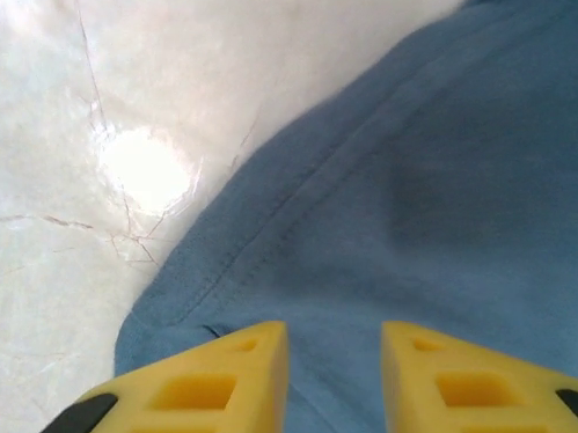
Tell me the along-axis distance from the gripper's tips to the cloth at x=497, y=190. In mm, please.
roughly 27 millimeters
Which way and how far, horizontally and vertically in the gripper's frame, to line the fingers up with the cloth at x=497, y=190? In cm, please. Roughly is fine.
right by 4 centimeters / up by 2 centimeters
